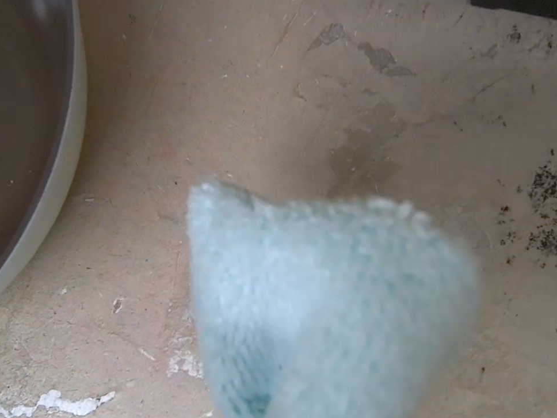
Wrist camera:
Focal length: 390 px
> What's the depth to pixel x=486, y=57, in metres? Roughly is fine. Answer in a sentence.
Pixel x=486, y=57 appears at a camera distance of 0.28 metres.
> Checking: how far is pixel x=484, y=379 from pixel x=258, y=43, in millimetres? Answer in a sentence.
Pixel x=484, y=379 and pixel x=258, y=43 sit about 259 millimetres from each other.
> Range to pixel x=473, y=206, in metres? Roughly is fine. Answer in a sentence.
The distance from the camera to pixel x=473, y=206 is 0.26 metres.
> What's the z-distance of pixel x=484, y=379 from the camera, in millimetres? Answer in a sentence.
The depth of pixel x=484, y=379 is 241 millimetres.
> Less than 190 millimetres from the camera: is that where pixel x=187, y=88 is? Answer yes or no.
No
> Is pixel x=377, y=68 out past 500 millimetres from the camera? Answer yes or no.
No
